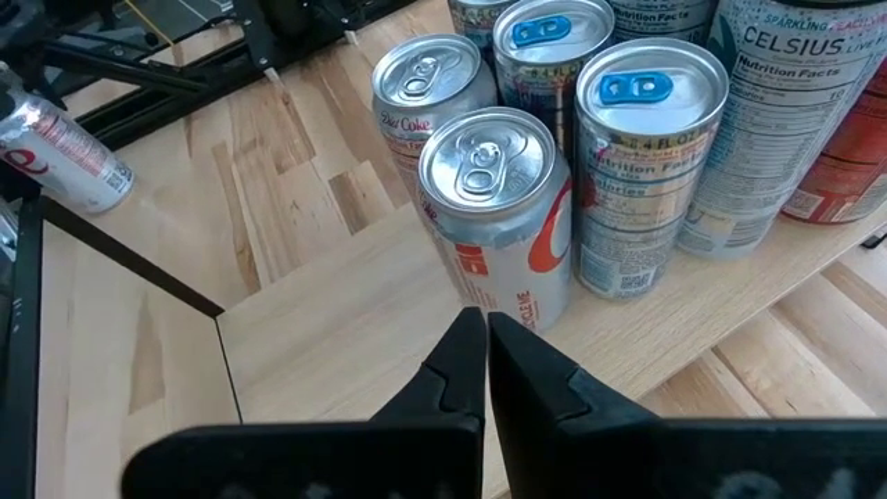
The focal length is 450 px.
Input: How wide must the gripper open to fit around the silver can @ <652, 88>?
Output: ~1.9 inches.
Input: the depth at the silver can @ <652, 88>?
Output: ~6.4 inches.
Input: which one is more distant the silver-and-red beverage can @ <47, 146> or the silver canned beverage @ <494, 171>
Output: The silver-and-red beverage can.
